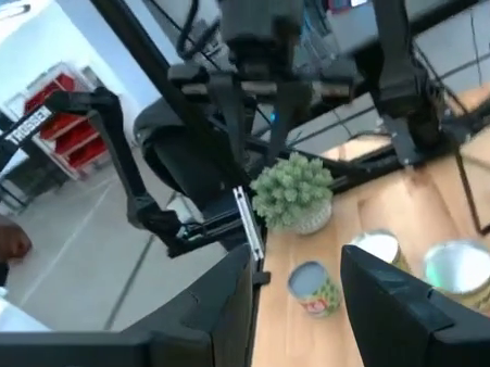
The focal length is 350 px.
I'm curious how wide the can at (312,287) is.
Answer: 0.056 m
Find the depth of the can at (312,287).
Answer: 0.503 m
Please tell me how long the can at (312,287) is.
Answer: 0.084 m
